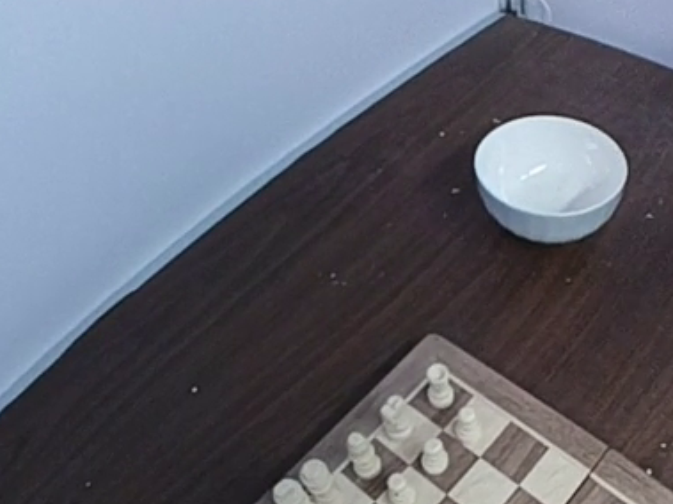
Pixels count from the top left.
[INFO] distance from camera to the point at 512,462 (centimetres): 32.6
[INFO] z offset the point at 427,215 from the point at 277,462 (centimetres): 12.8
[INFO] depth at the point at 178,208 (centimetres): 56.5
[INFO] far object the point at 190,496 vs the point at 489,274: point at 489,274
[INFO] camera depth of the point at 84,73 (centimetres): 44.3
